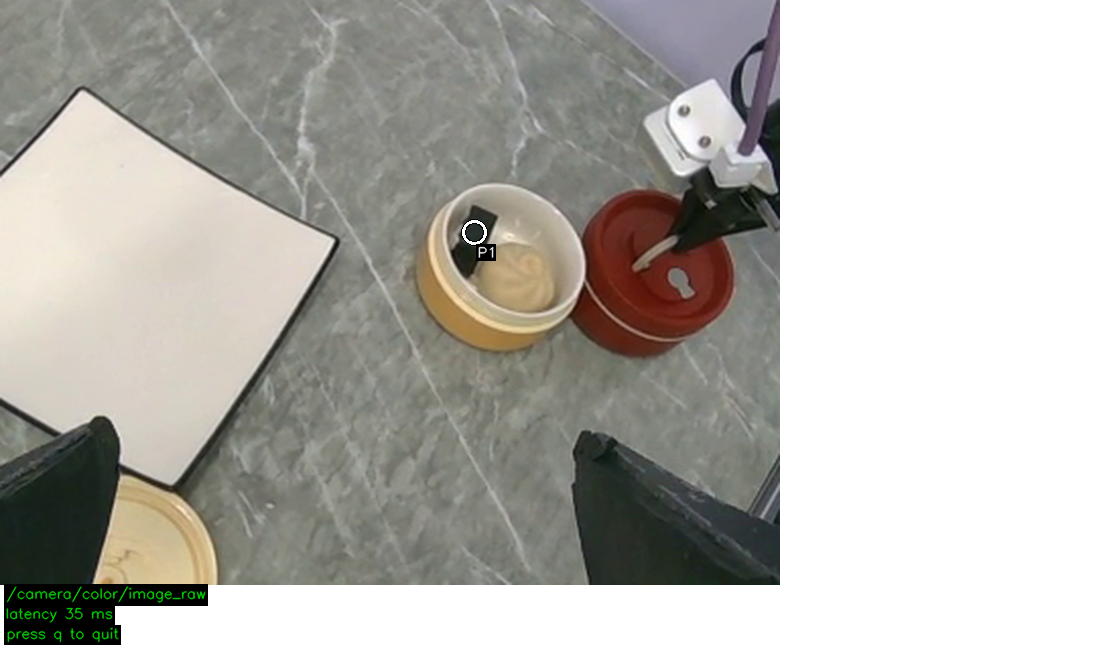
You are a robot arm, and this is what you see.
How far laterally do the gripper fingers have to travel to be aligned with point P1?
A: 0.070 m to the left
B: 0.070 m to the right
B

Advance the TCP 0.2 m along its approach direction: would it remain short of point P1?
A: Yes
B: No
A

